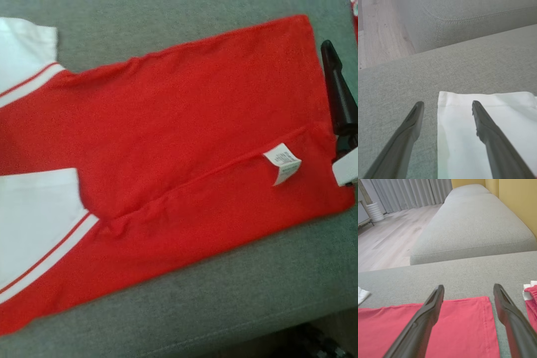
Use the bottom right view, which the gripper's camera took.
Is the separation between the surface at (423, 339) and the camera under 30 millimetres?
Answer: No
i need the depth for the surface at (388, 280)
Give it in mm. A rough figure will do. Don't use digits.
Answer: Three hundred forty-eight millimetres
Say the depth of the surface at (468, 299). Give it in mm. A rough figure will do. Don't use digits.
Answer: Two hundred thirteen millimetres
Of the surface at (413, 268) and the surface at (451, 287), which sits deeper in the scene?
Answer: The surface at (413, 268)
